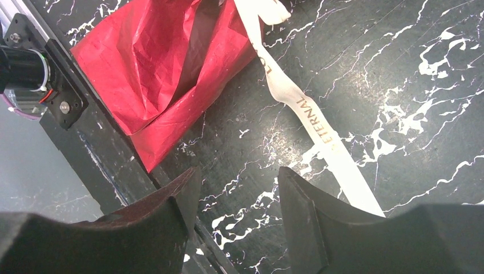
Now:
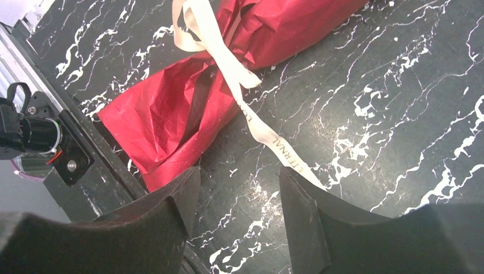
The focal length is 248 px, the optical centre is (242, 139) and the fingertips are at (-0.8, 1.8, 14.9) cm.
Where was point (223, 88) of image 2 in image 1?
[235, 23]
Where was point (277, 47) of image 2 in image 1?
out of view
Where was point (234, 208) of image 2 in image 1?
[242, 175]
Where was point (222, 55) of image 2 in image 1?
out of view
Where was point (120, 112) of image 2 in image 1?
[98, 51]
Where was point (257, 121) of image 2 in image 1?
[278, 73]
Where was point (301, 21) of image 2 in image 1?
out of view
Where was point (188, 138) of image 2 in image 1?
[183, 94]
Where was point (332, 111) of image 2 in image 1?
[385, 65]
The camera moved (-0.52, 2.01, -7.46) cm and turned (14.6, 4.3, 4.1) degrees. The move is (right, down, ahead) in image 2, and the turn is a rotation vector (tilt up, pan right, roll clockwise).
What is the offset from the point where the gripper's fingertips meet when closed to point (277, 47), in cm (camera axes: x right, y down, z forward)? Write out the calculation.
Same point in image 1: out of view, so can't triangulate
Depth by eye ≈ 29.2 cm
Right of the camera = (x − centre x) × depth / focal length = (277 − 242) × 29.2 / 248 = 4.1 cm
Down from the camera = (y − centre y) × depth / focal length = (47 − 139) × 29.2 / 248 = -10.8 cm
Offset = (right, down, depth) − fingertips = (4.1, -10.8, 29.2) − (-0.8, 1.8, 14.9) = (4.9, -12.6, 14.3) cm
Between the fingers? no
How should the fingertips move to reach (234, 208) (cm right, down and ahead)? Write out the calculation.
Same point in image 1: (242, 175)
Lens distortion: small
Corrected for the turn = (242, 175) rotated by (-14.6, -4.3, -4.1) degrees = (228, 244)
Disparity in y = 244 − 208 = 36 px
Pixels from centre = 244 − 139 = 105 px
Depth = (focal length × move down − pixels from centre × move ahead) / disparity = (248 × 2.01 − 105 × (-7.46)) / 36 = (498.48 − (-783.3)) / 36 = 1281.78 / 36 = 35.6 cm
Right of the camera = (x − centre x) × depth / focal length = (234 − 242) × 35.6 / 248 = -1.1 cm
Down from the camera = (y − centre y) × depth / focal length = (208 − 139) × 35.6 / 248 = 9.9 cm
Offset = (right, down, depth) − fingertips = (-1.1, 9.9, 35.6) − (-0.8, 1.8, 14.9) = (-0.3, 8.1, 20.7) cm
Between the fingers? no
